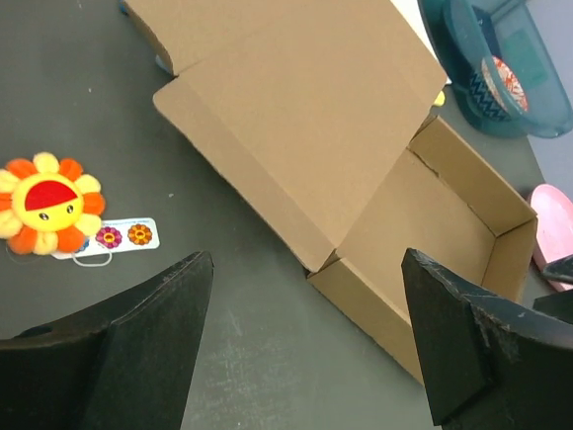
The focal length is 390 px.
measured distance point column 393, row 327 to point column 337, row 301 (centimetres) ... 5.5
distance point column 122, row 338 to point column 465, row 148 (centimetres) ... 48.0
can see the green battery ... N
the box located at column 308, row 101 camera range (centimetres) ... 33.5
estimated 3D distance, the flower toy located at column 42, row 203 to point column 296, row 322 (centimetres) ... 21.4
